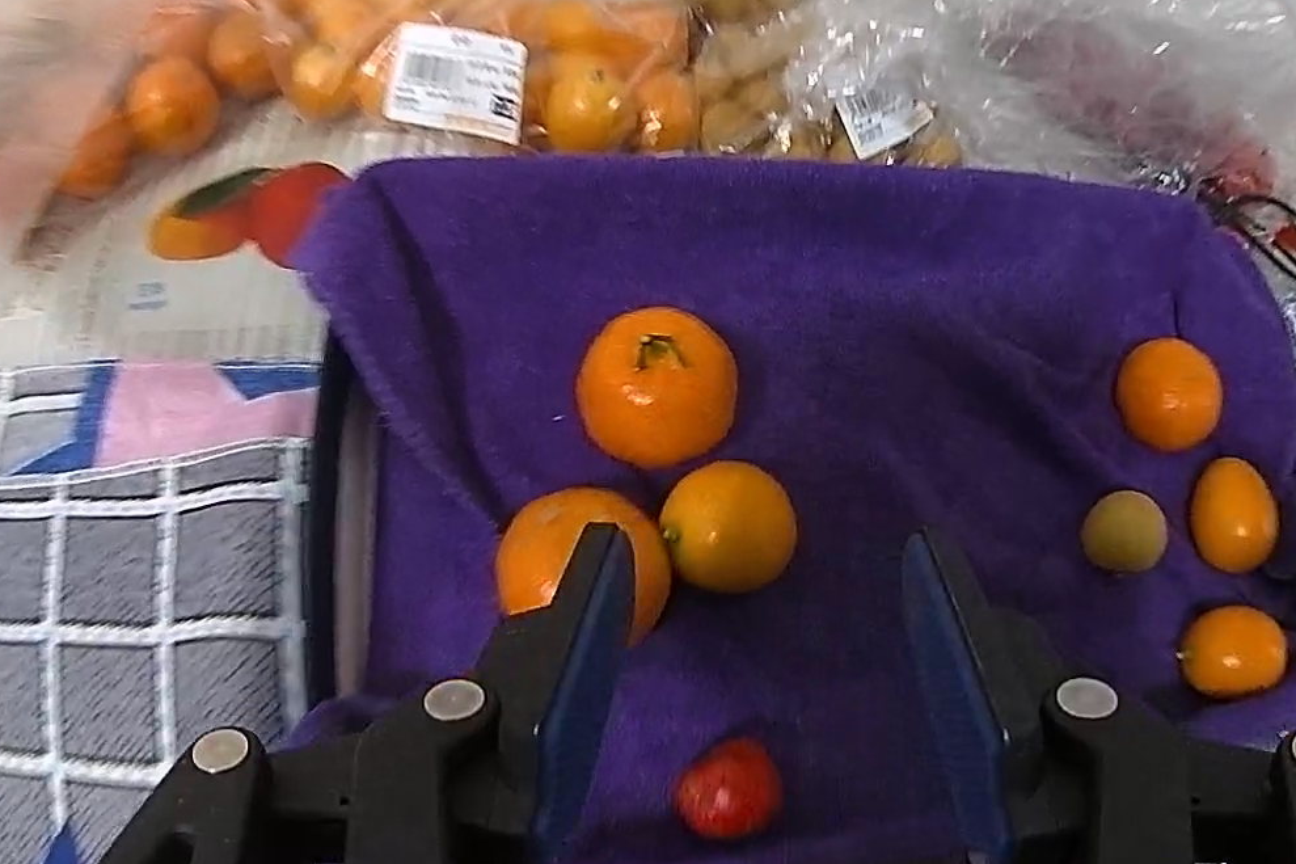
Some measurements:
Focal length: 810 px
1. Within the frame, could more equal-width items be lined up side by side to the right of the purple towel at (915,272) than to its left?
No.
2. Relative to the purple towel at (915,272), is steering to the left a move away from or toward it?
Away from.
